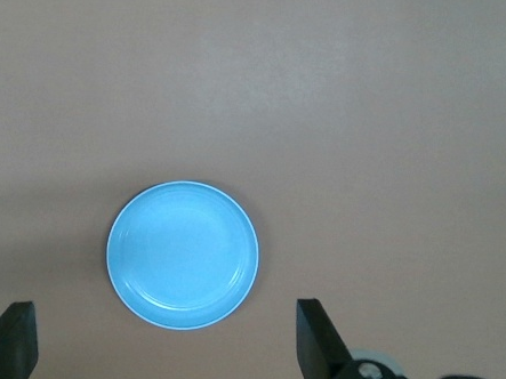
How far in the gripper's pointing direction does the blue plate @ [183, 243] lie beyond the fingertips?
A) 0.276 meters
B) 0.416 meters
B)
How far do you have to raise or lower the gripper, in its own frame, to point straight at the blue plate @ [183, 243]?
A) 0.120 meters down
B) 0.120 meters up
A)
